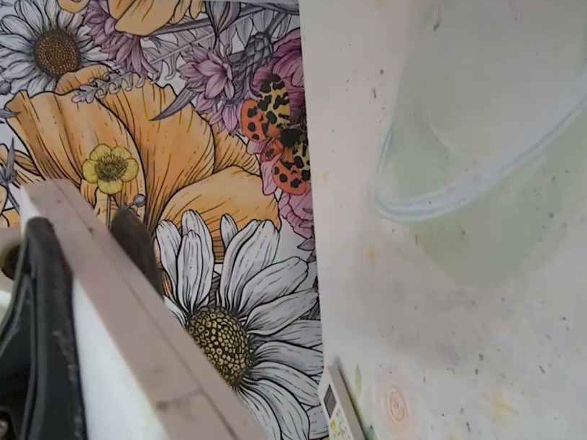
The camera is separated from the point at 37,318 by 10.7 cm.
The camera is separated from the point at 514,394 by 29.7 cm.
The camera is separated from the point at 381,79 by 43.7 cm.
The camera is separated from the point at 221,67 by 64.8 cm.
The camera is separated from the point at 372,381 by 47.7 cm.
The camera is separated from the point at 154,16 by 62.6 cm.
